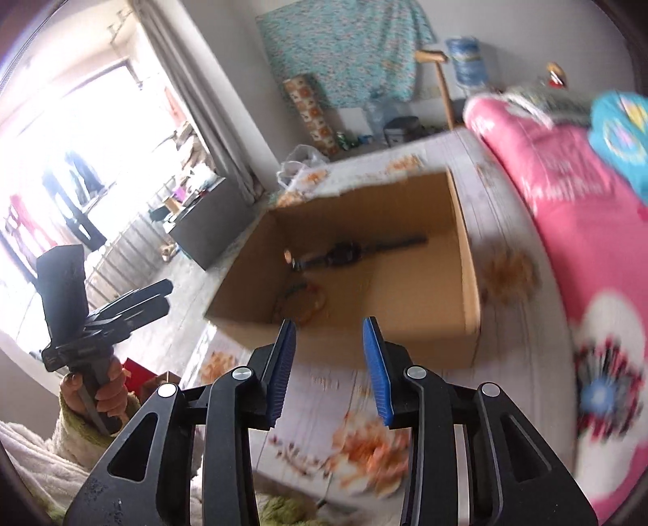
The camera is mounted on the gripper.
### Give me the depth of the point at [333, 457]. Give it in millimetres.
209 mm

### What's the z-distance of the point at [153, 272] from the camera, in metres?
2.061 m

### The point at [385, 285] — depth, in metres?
0.335 m

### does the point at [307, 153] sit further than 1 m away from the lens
Yes

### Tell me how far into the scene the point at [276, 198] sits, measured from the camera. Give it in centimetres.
180.9 cm

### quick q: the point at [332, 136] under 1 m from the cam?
No

